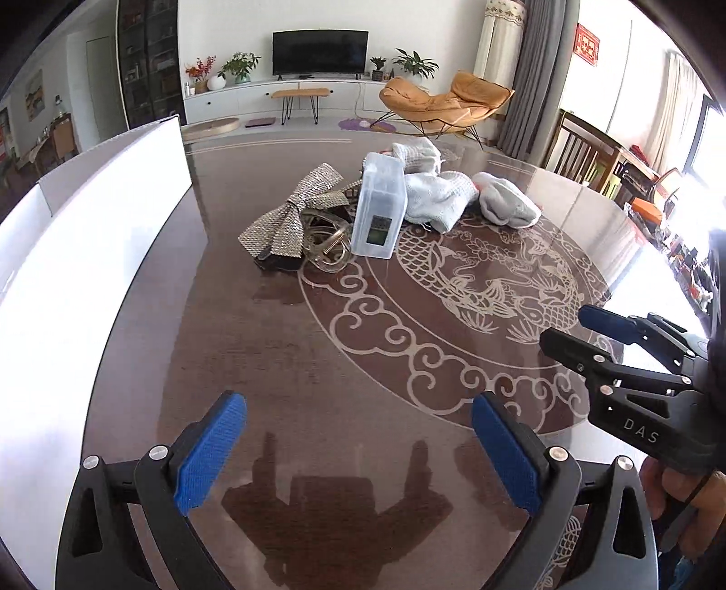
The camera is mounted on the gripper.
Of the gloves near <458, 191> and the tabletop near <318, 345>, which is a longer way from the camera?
the gloves
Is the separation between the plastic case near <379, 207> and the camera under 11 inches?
yes
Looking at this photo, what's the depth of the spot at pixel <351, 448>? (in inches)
5.3 inches
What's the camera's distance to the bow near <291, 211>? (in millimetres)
174 millimetres
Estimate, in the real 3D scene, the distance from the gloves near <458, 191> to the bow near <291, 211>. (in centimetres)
17.1 centimetres
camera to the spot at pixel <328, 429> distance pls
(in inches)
5.5 inches
